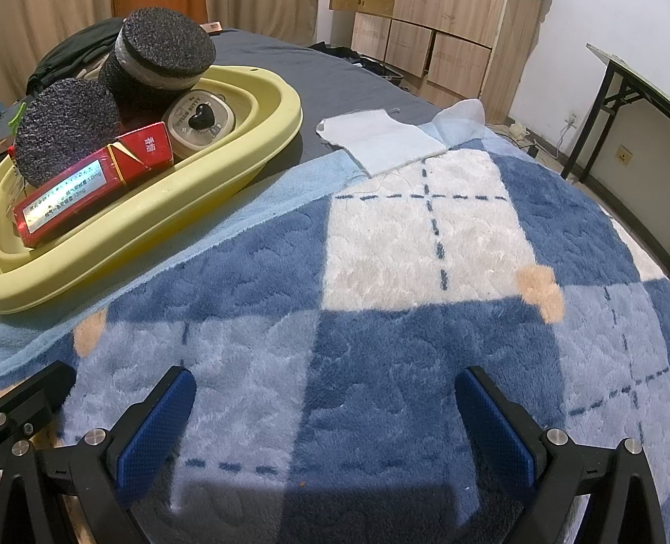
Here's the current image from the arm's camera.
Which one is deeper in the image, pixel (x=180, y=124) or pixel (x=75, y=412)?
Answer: pixel (x=180, y=124)
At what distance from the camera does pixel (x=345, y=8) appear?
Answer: 157.9 cm
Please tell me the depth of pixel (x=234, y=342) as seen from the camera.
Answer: 12.4 cm
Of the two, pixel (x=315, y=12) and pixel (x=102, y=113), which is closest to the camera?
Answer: pixel (x=102, y=113)
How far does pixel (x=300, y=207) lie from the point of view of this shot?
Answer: 18.1 cm
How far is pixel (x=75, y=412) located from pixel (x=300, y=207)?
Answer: 16.1 cm
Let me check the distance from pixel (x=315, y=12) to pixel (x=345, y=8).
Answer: 20.2 cm
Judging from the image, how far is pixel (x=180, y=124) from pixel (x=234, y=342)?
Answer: 16.5 cm
